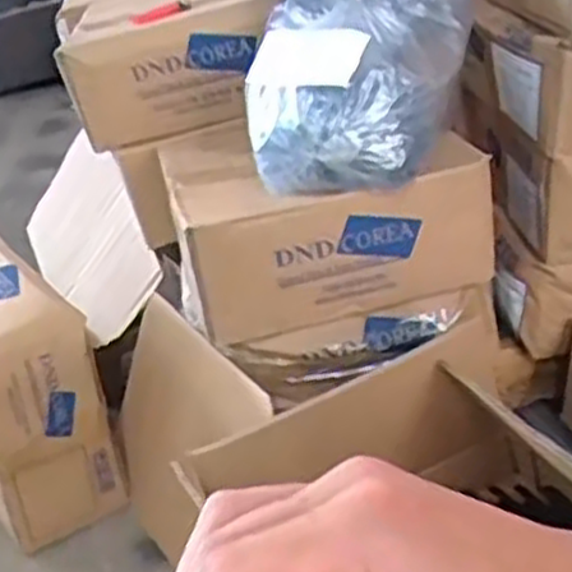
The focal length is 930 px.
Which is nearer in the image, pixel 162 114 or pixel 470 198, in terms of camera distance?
pixel 470 198

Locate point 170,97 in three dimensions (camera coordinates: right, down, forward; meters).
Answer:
(-0.149, -0.242, 1.208)

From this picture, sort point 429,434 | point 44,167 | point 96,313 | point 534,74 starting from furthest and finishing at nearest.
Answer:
point 44,167 → point 96,313 → point 534,74 → point 429,434

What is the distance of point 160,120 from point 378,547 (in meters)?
1.037

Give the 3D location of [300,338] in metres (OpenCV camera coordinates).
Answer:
(0.016, 0.058, 1.008)

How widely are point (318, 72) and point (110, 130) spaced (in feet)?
1.342

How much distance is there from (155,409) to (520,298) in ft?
1.521

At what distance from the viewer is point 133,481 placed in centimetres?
116.8

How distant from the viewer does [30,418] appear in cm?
104.4

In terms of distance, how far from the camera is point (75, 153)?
1445 millimetres

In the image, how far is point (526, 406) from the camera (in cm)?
117.8

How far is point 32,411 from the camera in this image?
104.3cm

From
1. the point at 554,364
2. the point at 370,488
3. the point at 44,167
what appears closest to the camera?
the point at 370,488

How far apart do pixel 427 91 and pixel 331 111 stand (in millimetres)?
105

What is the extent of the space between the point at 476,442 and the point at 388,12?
1.500ft

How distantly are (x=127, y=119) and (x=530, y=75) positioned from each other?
1.709ft

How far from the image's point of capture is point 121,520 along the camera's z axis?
45.49 inches

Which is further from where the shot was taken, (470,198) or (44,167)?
(44,167)

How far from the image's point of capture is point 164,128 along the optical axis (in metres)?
1.231

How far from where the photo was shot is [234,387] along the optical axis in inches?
39.82

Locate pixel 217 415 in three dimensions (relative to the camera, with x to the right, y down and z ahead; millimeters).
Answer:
(-76, 145, 1040)

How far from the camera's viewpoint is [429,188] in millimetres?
959
